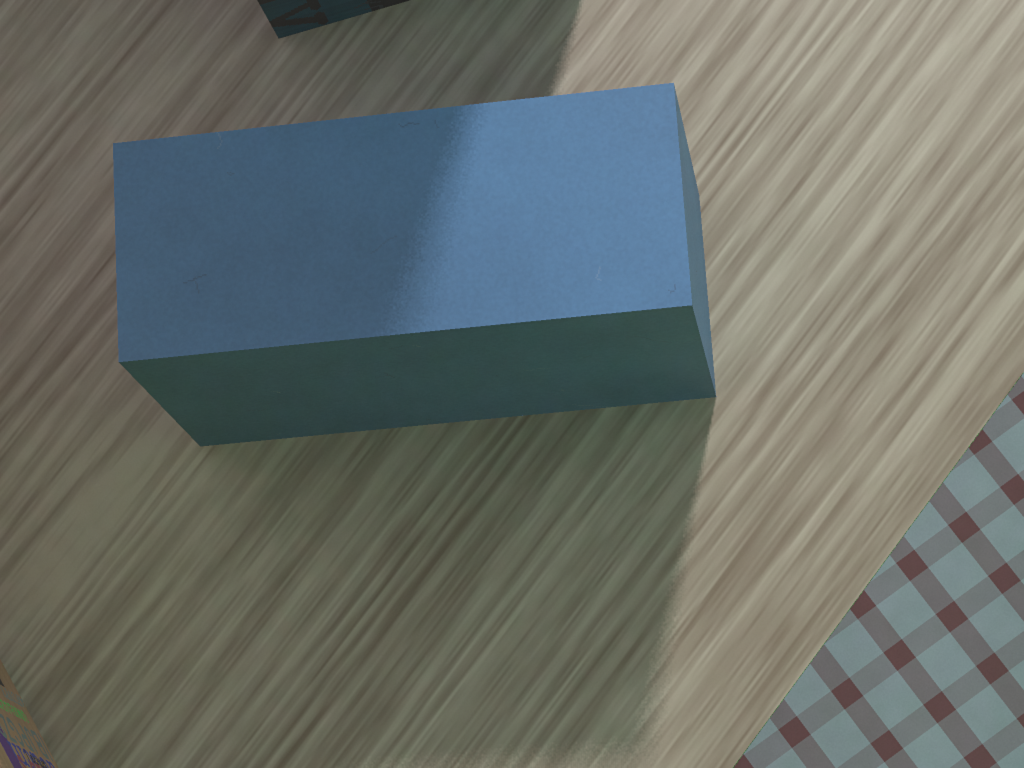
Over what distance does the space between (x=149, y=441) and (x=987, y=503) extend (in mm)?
804

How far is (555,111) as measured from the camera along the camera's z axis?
1.558ft

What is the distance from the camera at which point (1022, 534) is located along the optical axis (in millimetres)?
1278

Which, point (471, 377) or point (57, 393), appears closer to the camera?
point (471, 377)

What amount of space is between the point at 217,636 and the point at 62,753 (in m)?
0.034

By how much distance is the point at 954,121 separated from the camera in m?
0.524

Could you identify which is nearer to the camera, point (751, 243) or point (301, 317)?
point (301, 317)

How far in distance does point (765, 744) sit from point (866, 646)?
0.061 m

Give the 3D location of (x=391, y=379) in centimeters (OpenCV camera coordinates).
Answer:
(-2.0, -0.1, 49.3)

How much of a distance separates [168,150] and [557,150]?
2.53 inches

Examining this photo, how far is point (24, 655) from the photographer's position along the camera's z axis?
1.710 ft

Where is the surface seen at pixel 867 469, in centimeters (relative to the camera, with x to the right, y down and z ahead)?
(6.2, 1.5, 51.0)

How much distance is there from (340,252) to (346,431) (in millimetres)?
58

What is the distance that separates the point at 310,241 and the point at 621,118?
2.12 inches

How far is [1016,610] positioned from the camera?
49.98 inches

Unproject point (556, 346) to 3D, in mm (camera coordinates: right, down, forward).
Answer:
(7, -6, 480)

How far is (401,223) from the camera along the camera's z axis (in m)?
0.473

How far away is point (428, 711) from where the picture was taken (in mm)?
509

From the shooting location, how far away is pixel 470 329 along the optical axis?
46.8cm

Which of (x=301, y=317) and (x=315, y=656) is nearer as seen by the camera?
(x=301, y=317)

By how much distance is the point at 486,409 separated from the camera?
51.5 centimetres
